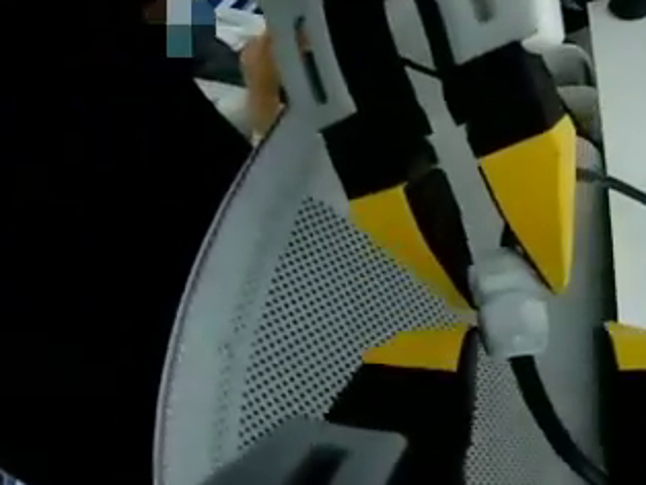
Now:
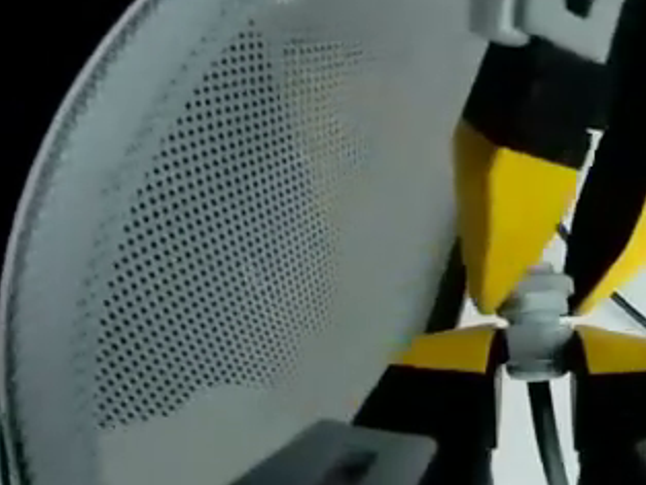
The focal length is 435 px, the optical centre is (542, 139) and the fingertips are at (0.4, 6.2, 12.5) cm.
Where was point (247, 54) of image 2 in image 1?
[316, 218]
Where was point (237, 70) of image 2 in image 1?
[311, 236]
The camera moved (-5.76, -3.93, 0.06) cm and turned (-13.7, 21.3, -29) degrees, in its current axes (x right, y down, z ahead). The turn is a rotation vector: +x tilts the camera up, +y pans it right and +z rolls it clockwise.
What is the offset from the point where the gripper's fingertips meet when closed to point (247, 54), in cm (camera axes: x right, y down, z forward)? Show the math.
Same point in image 1: (316, 218)
Lens distortion: large, but it mostly cancels out here
Without the rotation = (316, 218) rotated by (13.7, -21.3, 29) degrees = (59, -90)
Disparity in x = 59 - 247 = -188 px
Pixels from centre = 59 - 542 = -483 px
Depth = (focal length × move right - pixels from centre × move ahead) / disparity = (435 × (-5.76) - (-483) × 0.06) / (-188) = (-2505.6 - (-28.98)) / (-188) = -2476.62 / (-188) = 13.2 cm
Right of the camera ≈ -10.9 cm
Down from the camera ≈ -3.1 cm
From the fingertips = (right, down, depth) - fingertips = (-10.9, -3.1, 13.2) - (0.4, 6.2, 12.5) = (-11.3, -9.3, 0.7) cm
Would the fingertips close on that exact spot? no
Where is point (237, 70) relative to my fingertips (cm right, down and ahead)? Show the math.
Same point in image 1: (311, 236)
Lens distortion: large, but it mostly cancels out here
Without the rotation = (311, 236) rotated by (13.7, -21.3, 29) degrees = (41, -72)
Disparity in x = 41 - 237 = -196 px
Pixels from centre = 41 - 542 = -501 px
Depth = (focal length × move right - pixels from centre × move ahead) / disparity = (435 × (-5.76) - (-501) × 0.06) / (-196) = (-2505.6 - (-30.06)) / (-196) = -2475.54 / (-196) = 12.6 cm
Right of the camera ≈ -10.9 cm
Down from the camera ≈ -2.5 cm
From the fingertips = (right, down, depth) - fingertips = (-10.9, -2.5, 12.6) - (0.4, 6.2, 12.5) = (-11.3, -8.7, 0.1) cm
Would the fingertips close on that exact spot? no
